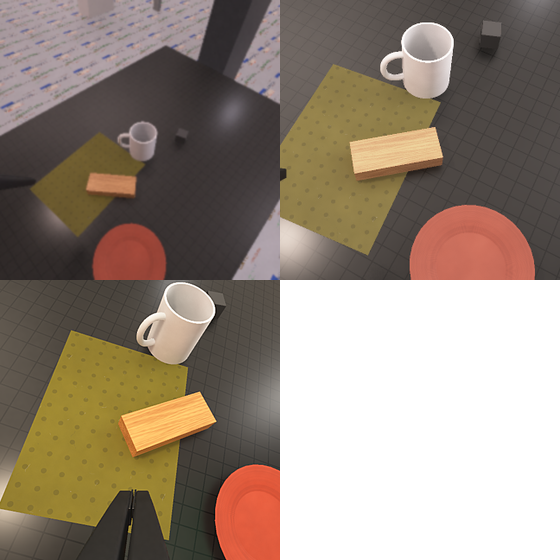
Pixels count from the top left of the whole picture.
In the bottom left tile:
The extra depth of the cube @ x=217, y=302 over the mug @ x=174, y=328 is 11.4 cm.
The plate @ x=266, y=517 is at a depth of 35.2 cm.
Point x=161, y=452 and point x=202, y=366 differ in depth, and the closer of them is point x=161, y=452.
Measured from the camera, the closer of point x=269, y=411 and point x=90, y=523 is point x=90, y=523.
